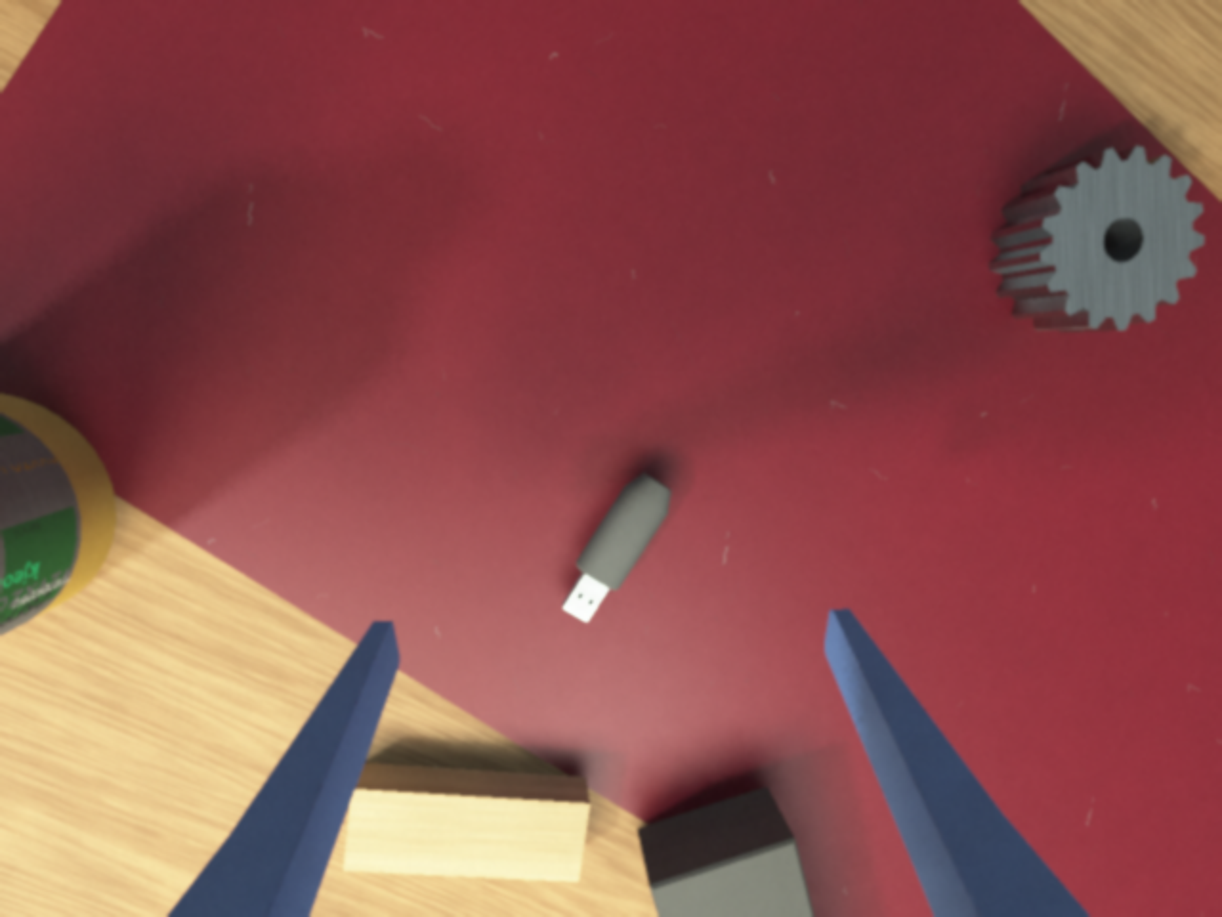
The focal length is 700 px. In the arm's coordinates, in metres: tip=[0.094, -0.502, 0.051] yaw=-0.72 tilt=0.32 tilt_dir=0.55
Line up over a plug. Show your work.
Plug: at (617, 543)
Where the gripper would land: (596, 577)
Gap right in the picture ~ 0.006 m
Gap up in the picture ~ 0.009 m
Picture right, in the arm's axes = (cos(yaw), sin(yaw)) = (cos(-0.72), sin(-0.72)) = (0.752, -0.659)
Picture up, in the arm's axes = (-sin(yaw), cos(yaw)) = (0.659, 0.752)
Move = gap right * picture right + gap up * picture up = 0.006 * (0.752, -0.659) + 0.009 * (0.659, 0.752) = (0.010, 0.003) m
New position = tip + move = (0.094, -0.502) + (0.010, 0.003) = (0.104, -0.499) m
Length of the move = sqrt(0.010**2 + 0.003**2) = 0.010 m
Lined up already (within 0.02 m)? 0.010 < 0.02, so yes
